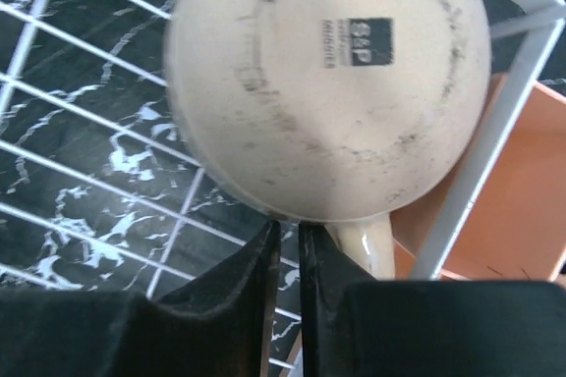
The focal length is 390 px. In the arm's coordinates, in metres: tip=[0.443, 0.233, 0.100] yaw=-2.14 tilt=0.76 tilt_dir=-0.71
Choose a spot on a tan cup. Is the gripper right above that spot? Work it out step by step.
Tan cup: at (326, 63)
Spot straight below the gripper: (274, 192)
Gap right in the picture ≈ 0.003 m
Gap up in the picture ≈ 0.052 m
Picture right, in the arm's axes = (cos(yaw), sin(yaw)) = (cos(-2.14), sin(-2.14)) = (-0.539, -0.842)
Picture up, in the arm's axes = (-sin(yaw), cos(yaw)) = (0.842, -0.539)
Move = gap right * picture right + gap up * picture up = 0.003 * (-0.539, -0.842) + 0.052 * (0.842, -0.539) = (0.042, -0.031) m
New position = tip + move = (0.443, 0.233) + (0.042, -0.031) = (0.485, 0.202) m
Length of the move = sqrt(0.042^2 + (-0.031)^2) = 0.052 m
Lined up (within 0.02 m)? 0.052 >= 0.02, so no
